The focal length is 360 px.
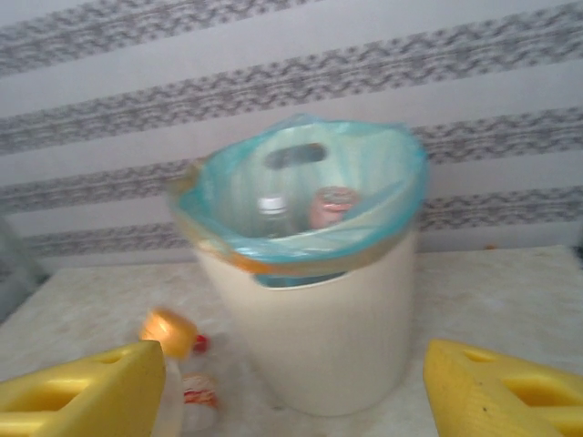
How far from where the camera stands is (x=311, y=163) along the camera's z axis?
0.510 meters

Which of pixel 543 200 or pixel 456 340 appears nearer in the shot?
pixel 456 340

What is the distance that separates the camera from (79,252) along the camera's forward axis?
0.858 metres

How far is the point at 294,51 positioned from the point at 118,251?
1.977ft

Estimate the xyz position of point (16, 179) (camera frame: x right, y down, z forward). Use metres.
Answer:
(-0.590, -0.091, 0.761)

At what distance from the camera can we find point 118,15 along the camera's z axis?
54.2 cm

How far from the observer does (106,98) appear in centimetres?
62.3

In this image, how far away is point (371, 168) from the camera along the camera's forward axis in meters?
0.455

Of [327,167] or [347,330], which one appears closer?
[347,330]

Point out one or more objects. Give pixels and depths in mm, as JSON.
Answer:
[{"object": "bin", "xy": [319, 346], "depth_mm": 357}, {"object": "blue-green bag", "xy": [373, 181], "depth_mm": 454}]

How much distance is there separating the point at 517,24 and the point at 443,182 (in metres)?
0.241

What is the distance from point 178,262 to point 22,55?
473 millimetres

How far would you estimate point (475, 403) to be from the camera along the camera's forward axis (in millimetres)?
69

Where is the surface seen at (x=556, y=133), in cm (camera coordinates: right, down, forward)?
(39.5, -13.3, 53.0)

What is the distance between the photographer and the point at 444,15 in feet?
1.551

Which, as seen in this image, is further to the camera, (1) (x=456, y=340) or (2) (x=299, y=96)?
(2) (x=299, y=96)

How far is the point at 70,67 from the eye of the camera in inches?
23.68

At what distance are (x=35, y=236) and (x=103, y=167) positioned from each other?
315 mm
